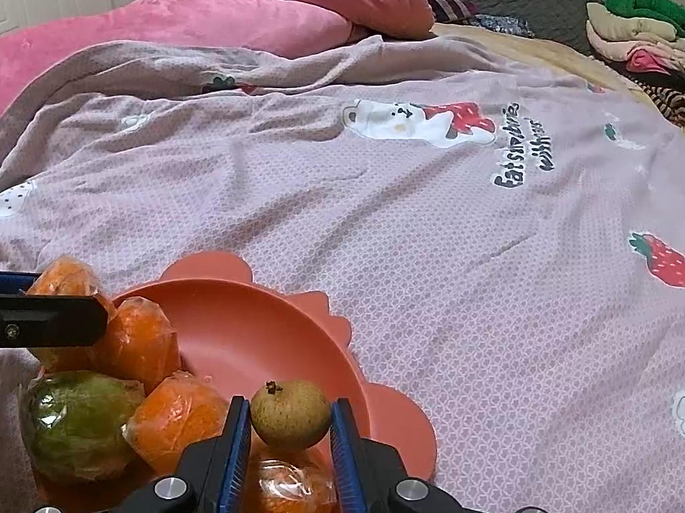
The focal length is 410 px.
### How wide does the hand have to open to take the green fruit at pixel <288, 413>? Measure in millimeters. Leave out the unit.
23

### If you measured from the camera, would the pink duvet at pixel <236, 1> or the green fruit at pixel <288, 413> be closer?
green fruit

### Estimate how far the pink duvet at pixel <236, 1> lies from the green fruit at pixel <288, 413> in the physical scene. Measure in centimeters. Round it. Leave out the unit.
62

